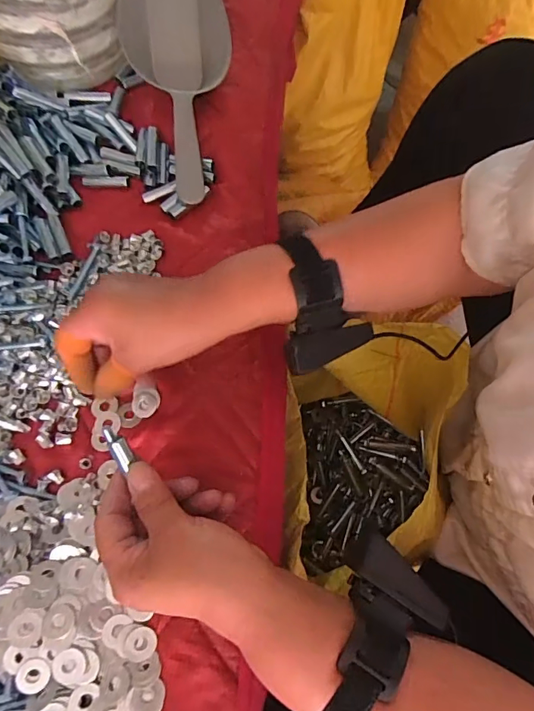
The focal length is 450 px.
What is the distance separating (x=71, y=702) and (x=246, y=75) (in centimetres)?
61.5

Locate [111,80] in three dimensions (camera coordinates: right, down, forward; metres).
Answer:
(-0.161, -0.293, 0.517)

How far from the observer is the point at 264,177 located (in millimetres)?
498

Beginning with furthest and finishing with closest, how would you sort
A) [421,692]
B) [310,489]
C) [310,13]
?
[310,13] > [310,489] > [421,692]

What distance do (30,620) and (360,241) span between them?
0.353 metres

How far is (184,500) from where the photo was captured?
313 mm

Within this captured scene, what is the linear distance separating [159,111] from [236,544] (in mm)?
422

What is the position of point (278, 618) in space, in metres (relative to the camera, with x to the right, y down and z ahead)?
(0.008, 0.147, 0.246)

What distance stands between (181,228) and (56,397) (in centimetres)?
19.0

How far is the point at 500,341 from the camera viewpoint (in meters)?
0.291

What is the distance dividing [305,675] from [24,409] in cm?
30.1

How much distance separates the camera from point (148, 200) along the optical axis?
47.1 cm

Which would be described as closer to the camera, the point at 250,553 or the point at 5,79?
the point at 250,553

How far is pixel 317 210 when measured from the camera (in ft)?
2.651

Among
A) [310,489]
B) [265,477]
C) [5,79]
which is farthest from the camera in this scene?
[310,489]

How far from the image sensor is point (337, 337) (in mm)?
344

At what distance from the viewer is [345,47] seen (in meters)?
0.760

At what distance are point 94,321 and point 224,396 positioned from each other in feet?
0.405

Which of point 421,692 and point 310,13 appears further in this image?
point 310,13

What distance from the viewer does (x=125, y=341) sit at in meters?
0.319

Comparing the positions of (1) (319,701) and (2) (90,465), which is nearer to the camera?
(1) (319,701)

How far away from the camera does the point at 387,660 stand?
0.237m

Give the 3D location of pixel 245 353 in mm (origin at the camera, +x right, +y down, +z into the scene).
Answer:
(-16, 0, 407)
